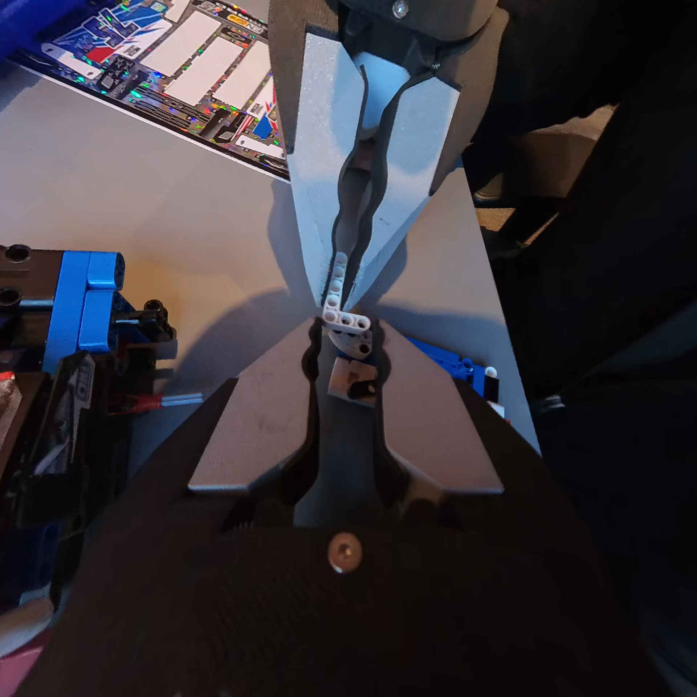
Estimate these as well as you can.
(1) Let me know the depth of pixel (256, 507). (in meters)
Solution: 0.064 m.
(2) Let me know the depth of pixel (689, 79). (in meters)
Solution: 0.141 m.
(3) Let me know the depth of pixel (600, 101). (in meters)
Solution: 0.215 m.
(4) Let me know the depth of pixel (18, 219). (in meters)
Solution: 0.148 m.
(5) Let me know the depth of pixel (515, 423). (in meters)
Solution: 0.181 m.
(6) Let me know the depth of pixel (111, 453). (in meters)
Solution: 0.117 m.
